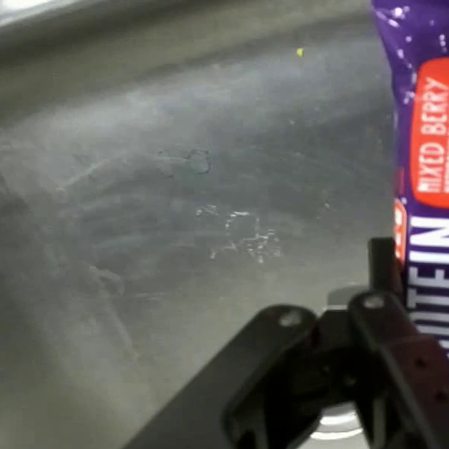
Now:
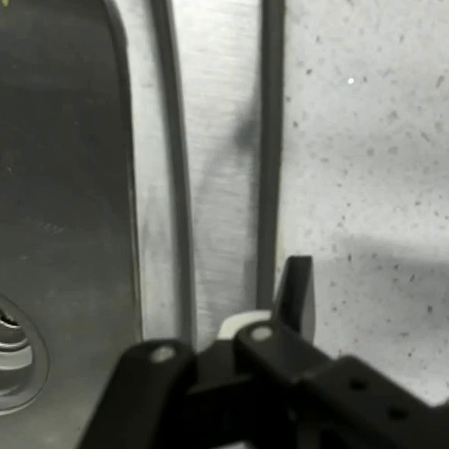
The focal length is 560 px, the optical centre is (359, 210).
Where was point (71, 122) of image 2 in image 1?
[374, 142]
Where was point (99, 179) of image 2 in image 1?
hidden
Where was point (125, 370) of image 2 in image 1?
on the gripper
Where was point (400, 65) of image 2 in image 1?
out of view
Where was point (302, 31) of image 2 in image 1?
out of view
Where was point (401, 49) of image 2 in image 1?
out of view
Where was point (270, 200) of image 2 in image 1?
out of view
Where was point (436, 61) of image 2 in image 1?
out of view
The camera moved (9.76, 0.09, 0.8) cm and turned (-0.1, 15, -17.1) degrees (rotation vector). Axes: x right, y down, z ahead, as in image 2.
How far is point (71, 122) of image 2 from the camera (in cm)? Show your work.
Same point in image 1: (374, 142)
Lens distortion: small
Without the rotation = (374, 142) rotated by (0.1, -15, 17.1) degrees = (247, 125)
Shift in x = 247 - 71 = 176 px
Pixels from centre = 247 - 359 = -112 px
Depth = (focal length * move right - pixels from centre * move ahead) / shift = (560 * 9.76 - (-112) * 0.8) / 176 = (5465.6 - (-89.6)) / 176 = 5555.2 / 176 = 31.6 cm
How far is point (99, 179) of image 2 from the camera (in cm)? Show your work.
Same point in image 1: hidden, so can't triangulate
Depth ≈ 32.9 cm
